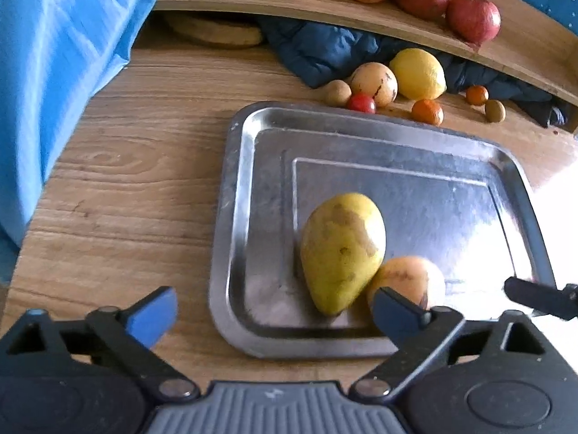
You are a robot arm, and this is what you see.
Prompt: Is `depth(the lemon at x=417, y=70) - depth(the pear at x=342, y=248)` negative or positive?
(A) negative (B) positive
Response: B

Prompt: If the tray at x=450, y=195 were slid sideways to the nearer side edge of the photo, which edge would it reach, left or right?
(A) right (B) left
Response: A

